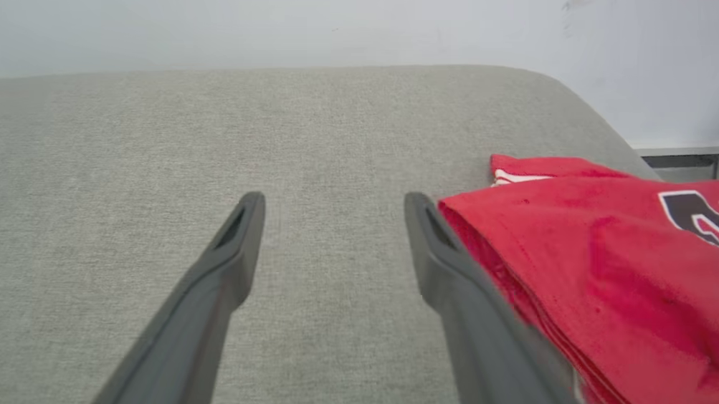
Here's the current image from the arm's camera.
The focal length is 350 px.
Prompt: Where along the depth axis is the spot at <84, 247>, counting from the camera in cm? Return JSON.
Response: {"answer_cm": 20.4}

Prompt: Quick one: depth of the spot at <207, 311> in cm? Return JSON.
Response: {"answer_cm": 7.2}

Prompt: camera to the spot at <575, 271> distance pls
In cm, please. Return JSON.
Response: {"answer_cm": 18.8}

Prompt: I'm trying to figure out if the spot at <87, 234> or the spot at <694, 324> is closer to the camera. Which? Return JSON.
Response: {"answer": "spot at <694, 324>"}

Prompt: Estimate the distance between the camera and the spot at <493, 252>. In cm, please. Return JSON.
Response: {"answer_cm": 20.2}

